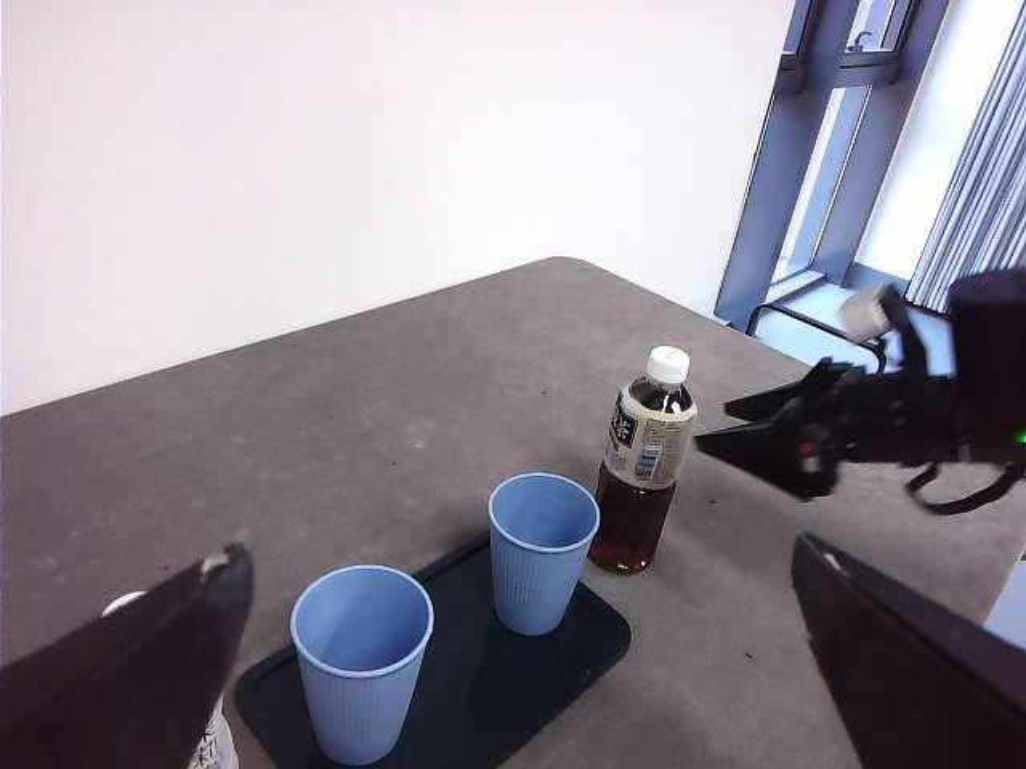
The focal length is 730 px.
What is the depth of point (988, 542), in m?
0.749
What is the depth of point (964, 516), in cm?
77.9
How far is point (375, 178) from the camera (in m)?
0.918
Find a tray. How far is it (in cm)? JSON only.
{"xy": [492, 684], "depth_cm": 53.6}
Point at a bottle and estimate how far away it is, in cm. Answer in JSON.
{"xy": [653, 415], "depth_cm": 55.2}
